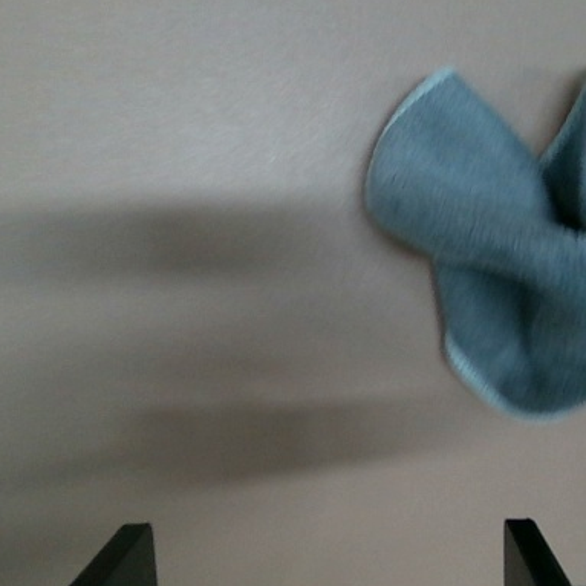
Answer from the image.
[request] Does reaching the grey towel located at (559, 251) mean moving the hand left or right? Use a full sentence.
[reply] Relative to my fingers, the grey towel is on my right.
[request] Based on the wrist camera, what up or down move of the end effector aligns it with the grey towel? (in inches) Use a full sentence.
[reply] To line the gripper up with the grey towel in its own frame, it must move 3.0 inches up.
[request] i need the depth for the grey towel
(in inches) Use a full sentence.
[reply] The estimated depth of the grey towel from the camera is 8.5 inches.
